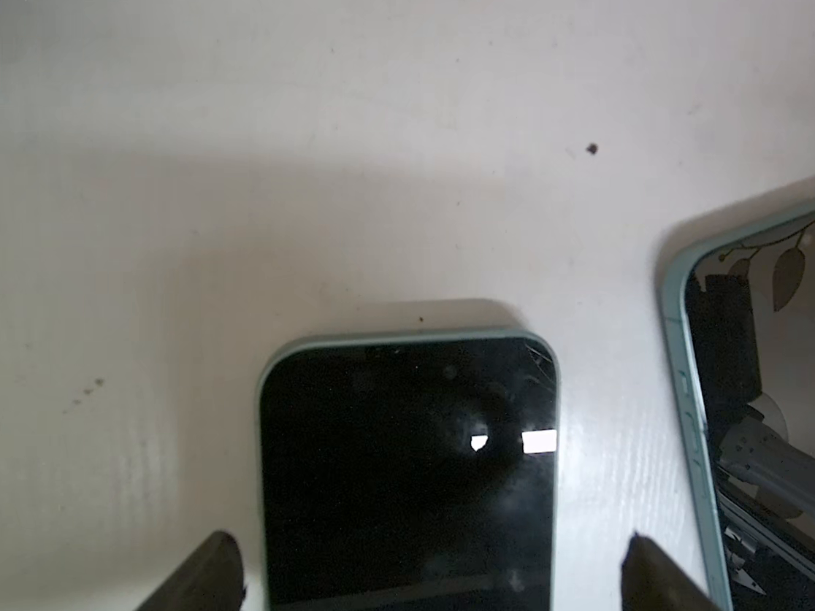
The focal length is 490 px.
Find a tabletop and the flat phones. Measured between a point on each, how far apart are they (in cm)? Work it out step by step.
Tabletop: at (265, 115), depth ~ 10.7 cm
Flat phones: at (410, 495), depth ~ 11.7 cm
Difference across the image ~ 8.7 cm
Depth difference = 11.7 - 10.7 = 1.0 cm
Distance = sqrt(difference across the image**2 + depth difference**2) = sqrt(8.7**2 + 1.0**2) = 8.8 cm
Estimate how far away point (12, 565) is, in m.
0.104
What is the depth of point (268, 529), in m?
0.108
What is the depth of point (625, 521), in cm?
14.2
